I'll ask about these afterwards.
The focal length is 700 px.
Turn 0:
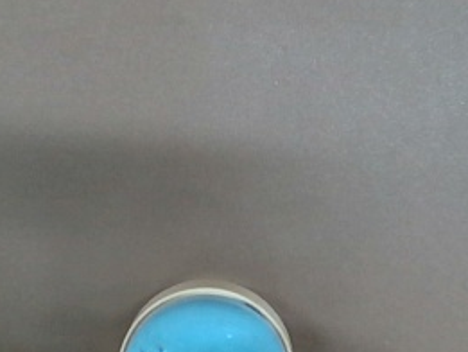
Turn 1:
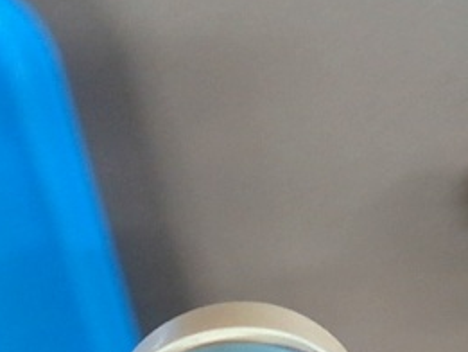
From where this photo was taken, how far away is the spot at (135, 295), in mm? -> ~281 mm
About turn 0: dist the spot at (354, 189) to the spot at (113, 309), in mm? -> ~100 mm
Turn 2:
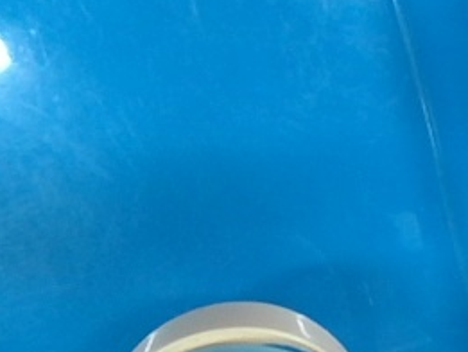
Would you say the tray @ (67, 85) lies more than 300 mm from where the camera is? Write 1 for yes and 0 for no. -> 0
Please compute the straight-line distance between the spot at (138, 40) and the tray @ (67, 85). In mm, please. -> ~21 mm
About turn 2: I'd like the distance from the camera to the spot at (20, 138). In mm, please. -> ~180 mm
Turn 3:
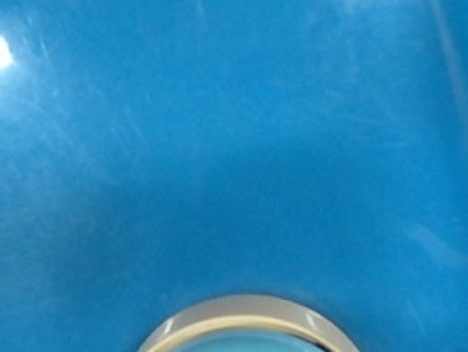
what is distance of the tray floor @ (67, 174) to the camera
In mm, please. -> ~164 mm
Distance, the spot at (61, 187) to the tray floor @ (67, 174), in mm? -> ~3 mm
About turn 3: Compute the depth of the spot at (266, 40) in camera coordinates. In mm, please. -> ~155 mm
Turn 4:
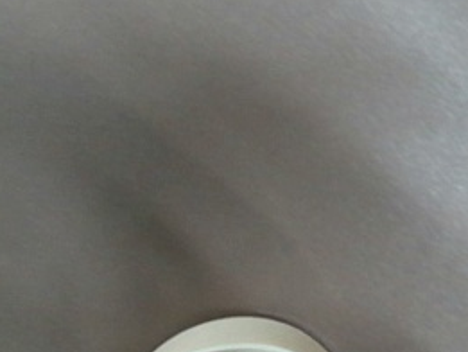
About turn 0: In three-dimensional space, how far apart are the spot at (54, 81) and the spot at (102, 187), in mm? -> ~42 mm
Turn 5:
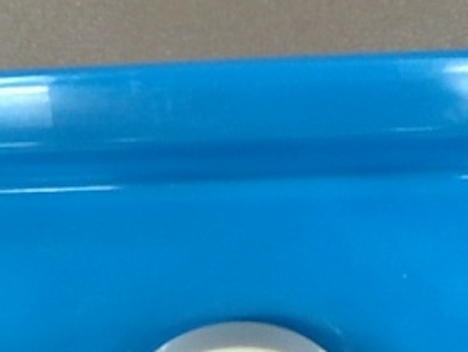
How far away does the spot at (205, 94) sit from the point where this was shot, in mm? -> ~120 mm
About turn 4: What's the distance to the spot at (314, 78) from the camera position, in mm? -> ~140 mm
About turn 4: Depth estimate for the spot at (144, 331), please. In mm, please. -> ~150 mm
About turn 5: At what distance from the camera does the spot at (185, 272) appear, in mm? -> ~157 mm
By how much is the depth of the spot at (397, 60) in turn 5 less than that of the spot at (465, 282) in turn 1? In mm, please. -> 161 mm
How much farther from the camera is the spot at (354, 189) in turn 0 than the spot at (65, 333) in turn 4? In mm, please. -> 103 mm
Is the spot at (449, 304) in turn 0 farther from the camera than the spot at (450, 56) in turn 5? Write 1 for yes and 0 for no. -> 1
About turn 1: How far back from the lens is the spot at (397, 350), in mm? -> ~286 mm
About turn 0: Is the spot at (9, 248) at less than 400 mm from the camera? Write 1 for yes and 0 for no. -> 1
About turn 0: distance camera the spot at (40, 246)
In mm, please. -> ~263 mm
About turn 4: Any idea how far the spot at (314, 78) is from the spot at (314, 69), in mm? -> ~2 mm
